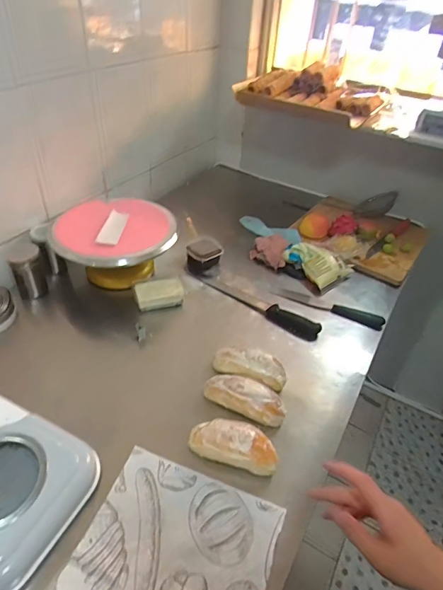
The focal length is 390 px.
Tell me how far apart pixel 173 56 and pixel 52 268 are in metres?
0.70

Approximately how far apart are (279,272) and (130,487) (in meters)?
0.65

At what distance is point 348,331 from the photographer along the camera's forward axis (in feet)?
2.88

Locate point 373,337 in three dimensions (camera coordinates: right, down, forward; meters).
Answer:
(0.339, 0.095, 0.879)

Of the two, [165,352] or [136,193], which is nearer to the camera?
[165,352]

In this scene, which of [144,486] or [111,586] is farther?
[144,486]

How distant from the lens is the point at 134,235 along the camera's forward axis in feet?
3.04

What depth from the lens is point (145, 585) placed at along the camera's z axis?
0.51 meters

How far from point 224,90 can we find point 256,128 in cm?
22.5

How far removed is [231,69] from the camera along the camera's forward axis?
4.415 ft

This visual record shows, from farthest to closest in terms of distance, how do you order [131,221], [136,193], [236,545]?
[136,193]
[131,221]
[236,545]

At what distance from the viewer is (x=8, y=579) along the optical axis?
19.87 inches

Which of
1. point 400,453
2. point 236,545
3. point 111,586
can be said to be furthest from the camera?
point 400,453

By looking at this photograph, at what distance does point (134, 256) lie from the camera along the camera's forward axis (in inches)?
35.39

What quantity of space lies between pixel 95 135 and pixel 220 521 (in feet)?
3.00

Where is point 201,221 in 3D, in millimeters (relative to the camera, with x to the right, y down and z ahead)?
(-68, -249, 1328)

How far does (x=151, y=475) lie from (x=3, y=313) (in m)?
0.48

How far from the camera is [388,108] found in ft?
4.03

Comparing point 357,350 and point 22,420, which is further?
point 357,350

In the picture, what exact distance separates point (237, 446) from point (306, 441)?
13.0 cm

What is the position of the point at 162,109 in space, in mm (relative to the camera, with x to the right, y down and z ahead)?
(-178, -559, 1187)

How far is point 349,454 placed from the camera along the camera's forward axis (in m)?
1.45

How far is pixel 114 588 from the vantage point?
0.50 metres
